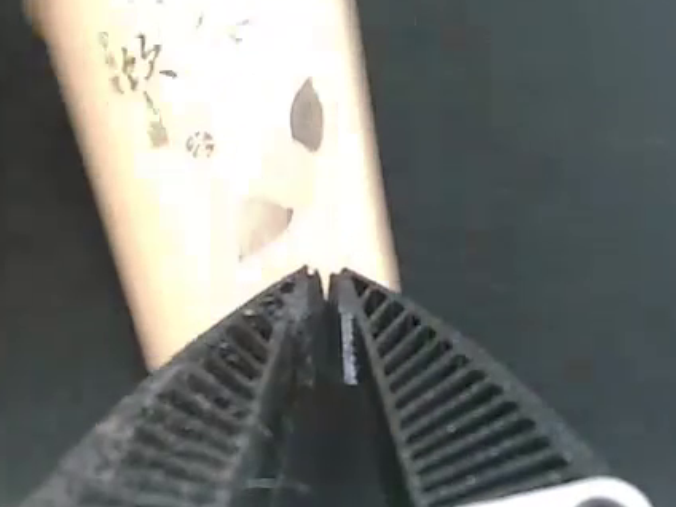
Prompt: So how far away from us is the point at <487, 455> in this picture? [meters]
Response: 0.092

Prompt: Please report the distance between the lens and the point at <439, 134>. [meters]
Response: 0.229

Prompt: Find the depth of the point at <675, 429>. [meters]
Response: 0.229

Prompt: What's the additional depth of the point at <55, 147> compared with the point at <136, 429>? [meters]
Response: 0.079

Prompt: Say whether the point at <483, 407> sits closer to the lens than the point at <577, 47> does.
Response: yes

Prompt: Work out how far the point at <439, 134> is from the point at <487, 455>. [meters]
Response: 0.152

